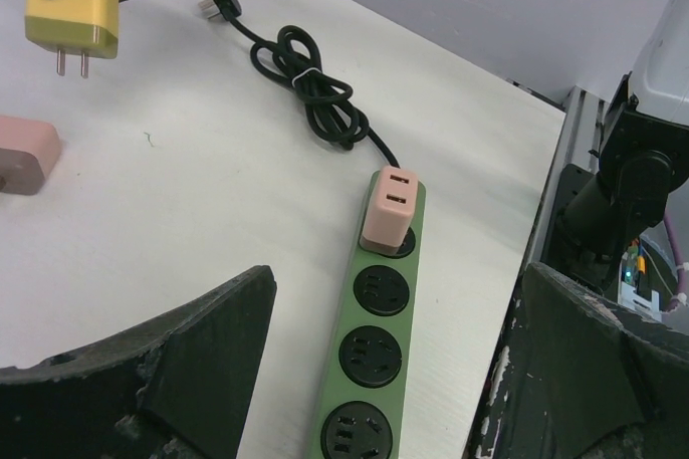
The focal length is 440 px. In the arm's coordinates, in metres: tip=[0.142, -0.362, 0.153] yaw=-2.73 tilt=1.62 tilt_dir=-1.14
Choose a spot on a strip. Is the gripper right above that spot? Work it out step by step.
Strip: at (374, 350)
Where the gripper would land: (340, 395)
Gap right in the image ≈ 0.017 m
Gap up in the image ≈ 0.026 m
Image right, in the arm's axes = (cos(yaw), sin(yaw)) = (cos(-2.73), sin(-2.73)) = (-0.916, -0.400)
Image up, in the arm's axes = (-sin(yaw), cos(yaw)) = (0.400, -0.916)
Move = gap right × image right + gap up × image up = 0.017 × (-0.916, -0.400) + 0.026 × (0.400, -0.916) = (-0.005, -0.031) m
Target = tip + move = (0.142, -0.362) + (-0.005, -0.031) = (0.137, -0.393) m
Length of the move = √((-0.005)² + (-0.031)²) = 0.031 m
Lined up (within 0.02 m)? 0.031 ≥ 0.02, so no
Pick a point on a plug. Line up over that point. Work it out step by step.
Plug: at (391, 211)
Where the gripper would land: (340, 395)
Gap right in the image ≈ 0.013 m
Gap up in the image ≈ 0.093 m
Image right, in the arm's axes = (cos(yaw), sin(yaw)) = (cos(-2.73), sin(-2.73)) = (-0.916, -0.400)
Image up, in the arm's axes = (-sin(yaw), cos(yaw)) = (0.400, -0.916)
Move = gap right × image right + gap up × image up = 0.013 × (-0.916, -0.400) + 0.093 × (0.400, -0.916) = (0.025, -0.090) m
Target = tip + move = (0.142, -0.362) + (0.025, -0.090) = (0.167, -0.452) m
Length of the move = √(0.025² + (-0.090)²) = 0.093 m
Lined up before moving (within 0.02 m)? 0.093 ≥ 0.02, so no
